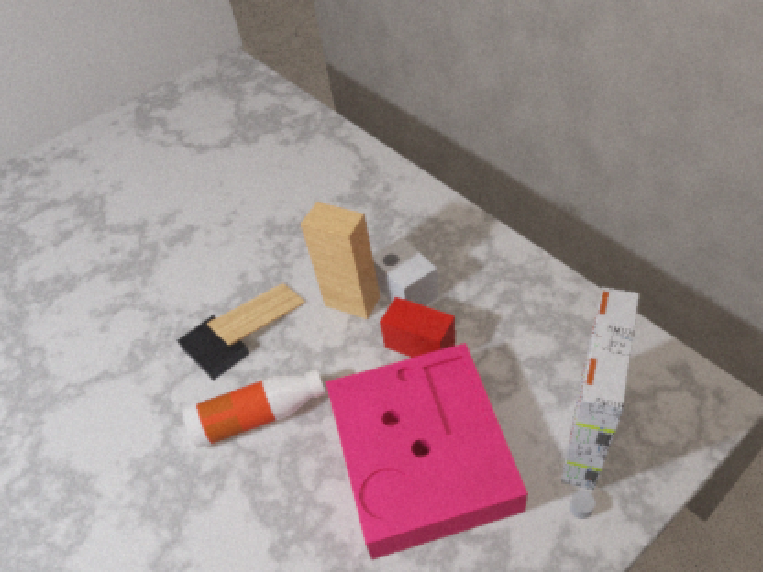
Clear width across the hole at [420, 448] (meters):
0.020
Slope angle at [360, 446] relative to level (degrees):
0
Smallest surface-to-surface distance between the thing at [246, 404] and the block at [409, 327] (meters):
0.087
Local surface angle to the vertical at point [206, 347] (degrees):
90
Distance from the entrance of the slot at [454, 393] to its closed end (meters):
0.005
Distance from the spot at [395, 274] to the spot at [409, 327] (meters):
0.082
